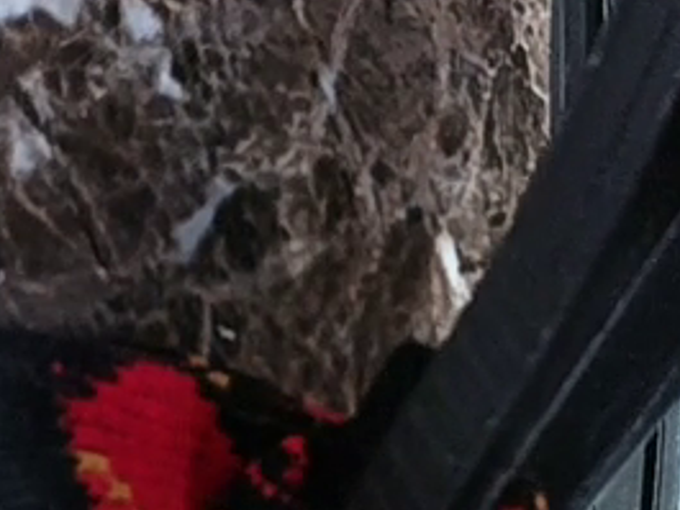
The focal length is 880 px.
Find the distance between the surface at (19, 283) and the camera.
A) 7.7 cm
B) 12.0 cm
C) 5.0 cm
D) 18.5 cm
A
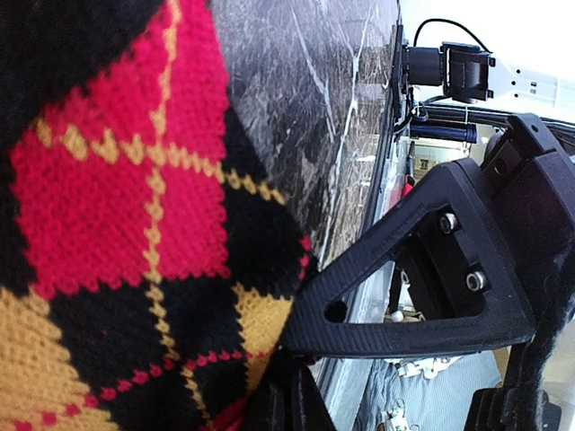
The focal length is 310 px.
Find the distance between the surface at (268, 123) and the camera.
A) 2.0 cm
B) 8.8 cm
C) 3.3 cm
D) 5.3 cm
B
